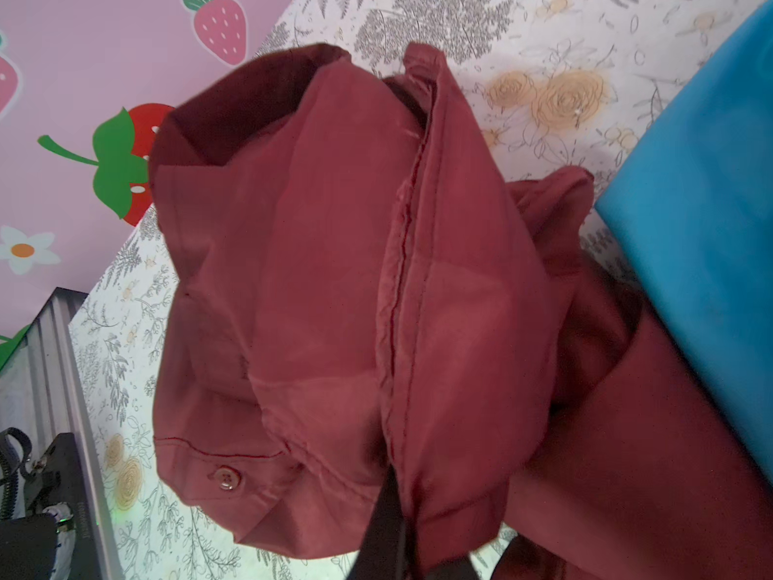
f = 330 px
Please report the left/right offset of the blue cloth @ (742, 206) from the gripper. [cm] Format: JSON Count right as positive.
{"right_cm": 12.6}
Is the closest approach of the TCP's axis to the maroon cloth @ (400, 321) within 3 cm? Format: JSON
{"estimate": false}
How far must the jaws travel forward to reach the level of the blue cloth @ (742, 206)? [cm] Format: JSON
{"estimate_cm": 6.0}
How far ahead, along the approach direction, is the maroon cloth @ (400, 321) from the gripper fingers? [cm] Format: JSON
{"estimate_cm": 0.8}
